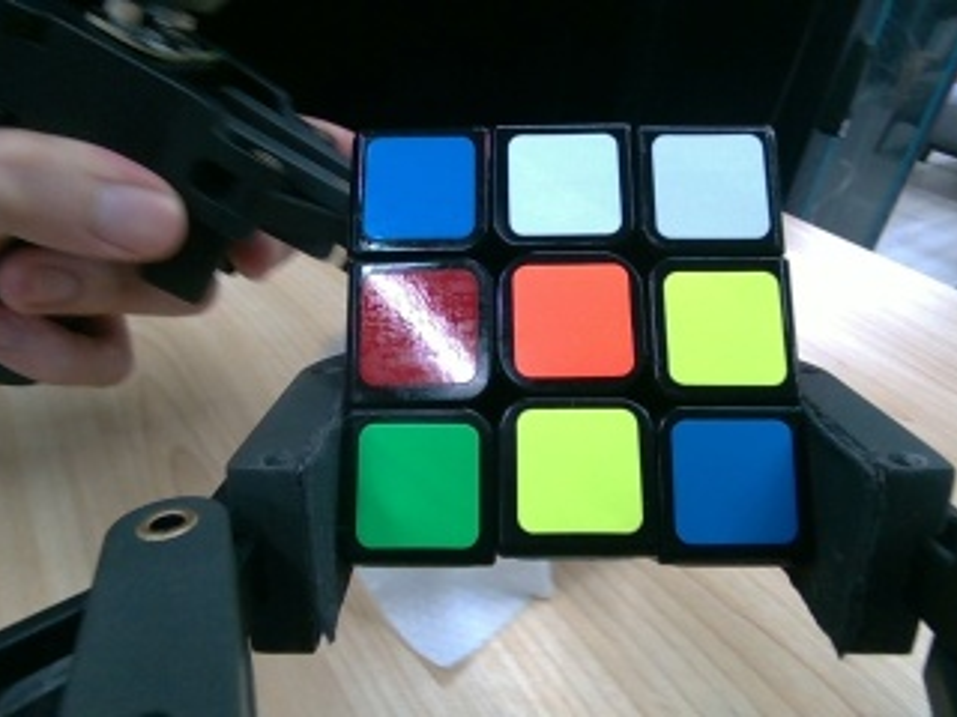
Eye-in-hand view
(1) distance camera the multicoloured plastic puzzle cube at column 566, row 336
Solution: About 8.7 centimeters.
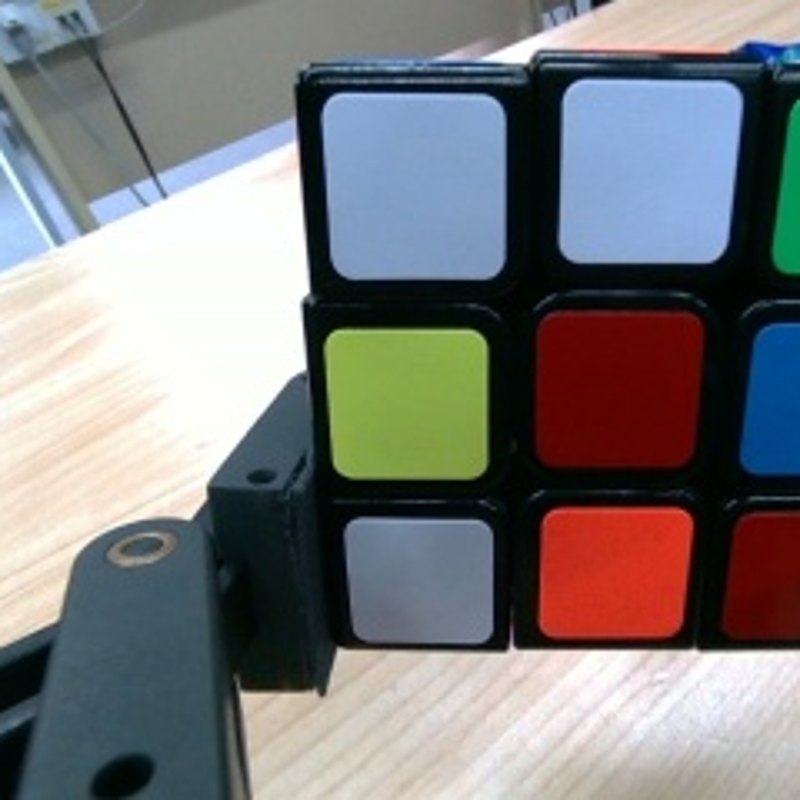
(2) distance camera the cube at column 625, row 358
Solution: About 7.4 centimeters.
